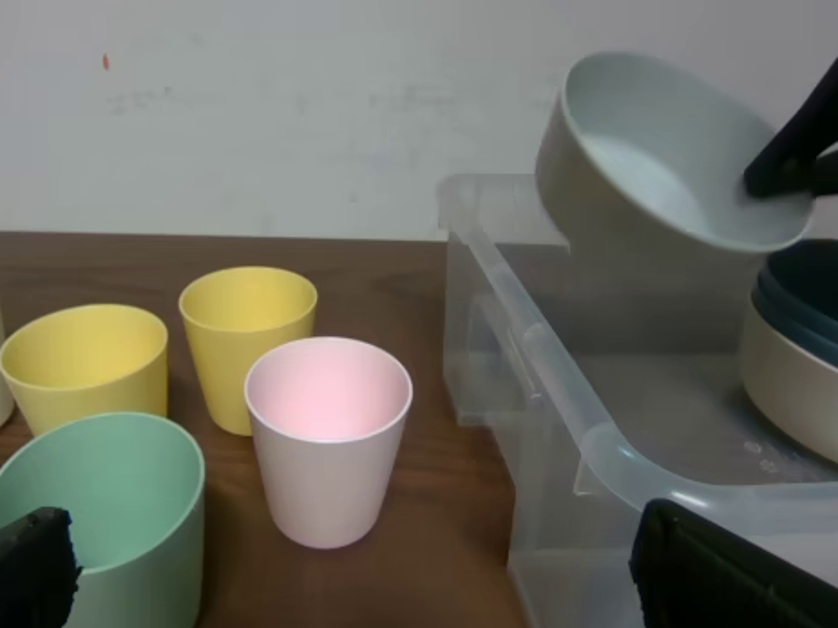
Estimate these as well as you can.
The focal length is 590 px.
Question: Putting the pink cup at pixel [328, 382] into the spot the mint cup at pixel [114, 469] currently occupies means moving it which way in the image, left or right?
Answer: left

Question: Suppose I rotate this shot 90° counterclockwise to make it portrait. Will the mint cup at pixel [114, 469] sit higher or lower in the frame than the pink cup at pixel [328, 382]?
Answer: lower

